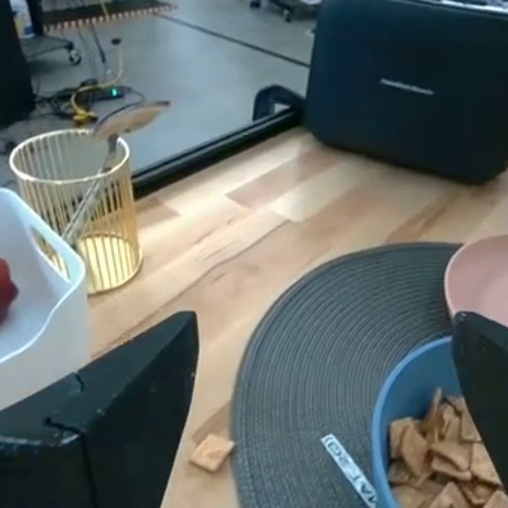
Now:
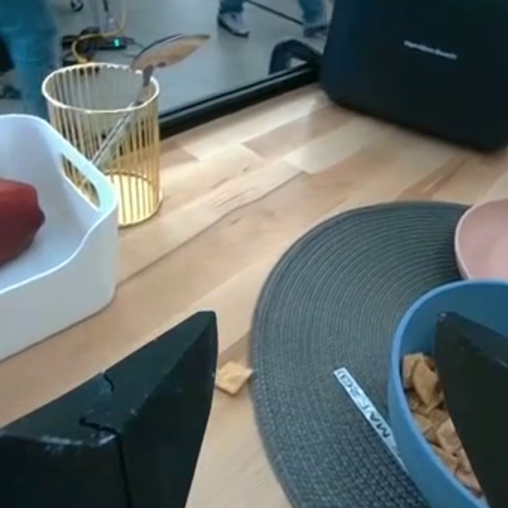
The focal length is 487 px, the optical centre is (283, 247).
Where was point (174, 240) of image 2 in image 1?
[154, 303]
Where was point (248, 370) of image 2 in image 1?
[229, 443]
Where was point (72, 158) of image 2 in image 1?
[41, 229]
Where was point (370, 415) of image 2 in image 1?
[361, 487]
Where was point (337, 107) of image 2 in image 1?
[324, 148]
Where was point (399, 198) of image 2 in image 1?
[387, 241]
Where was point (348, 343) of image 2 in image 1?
[336, 406]
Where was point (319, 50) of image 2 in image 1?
[302, 93]
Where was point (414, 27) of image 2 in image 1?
[389, 65]
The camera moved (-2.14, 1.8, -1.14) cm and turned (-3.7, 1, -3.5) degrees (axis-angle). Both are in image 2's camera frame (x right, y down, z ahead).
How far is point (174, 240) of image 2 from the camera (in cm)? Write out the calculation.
Match in image 1: (154, 303)
Lens distortion: small
Corrected for the turn = (154, 303) rotated by (3.7, -1, 3.5) degrees = (143, 263)
Disparity in x = 143 − 174 = -31 px
Pixels from centre = 143 − 283 = -140 px
Depth = (focal length × move right − pixels from centre × move ahead) ÷ disparity = (487 × (-2.14) − (-140) × (-1.14)) ÷ (-31) = (-1042.18 − 159.6) ÷ (-31) = -1201.78 ÷ (-31) = 38.8 cm
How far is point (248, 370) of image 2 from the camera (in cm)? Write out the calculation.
Match in image 1: (229, 443)
Lens distortion: small
Corrected for the turn = (229, 443) rotated by (3.7, -1, 3.5) degrees = (211, 404)
Disparity in x = 211 − 248 = -37 px
Pixels from centre = 211 − 283 = -72 px
Depth = (focal length × move right − pixels from centre × move ahead) ÷ disparity = (487 × (-2.14) − (-72) × (-1.14)) ÷ (-37) = (-1042.18 − 82.08) ÷ (-37) = -1124.26 ÷ (-37) = 30.4 cm
